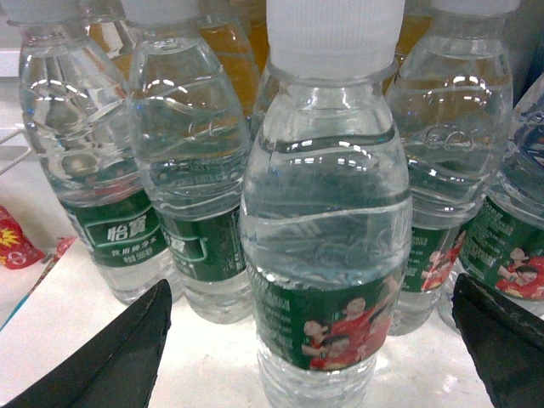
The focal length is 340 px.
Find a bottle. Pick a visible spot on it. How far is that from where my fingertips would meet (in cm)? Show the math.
Where the fingertips would meet: pixel (309, 289), depth ≈ 10.1 cm
Bottle: pixel (325, 214), depth ≈ 9.5 cm
Forward = object depth - fingertip depth = 9.5 - 10.1 = -0.6 cm
Right of the fingertips ≈ 0.4 cm
Down from the fingertips ≈ -2.2 cm
Straight-line distance = √(forward² + right² + down²) = √((-0.6)² + 0.4² + (-2.2)²) = 2.3 cm
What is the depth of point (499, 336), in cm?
8.0
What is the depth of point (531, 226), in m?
0.168
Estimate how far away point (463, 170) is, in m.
0.156
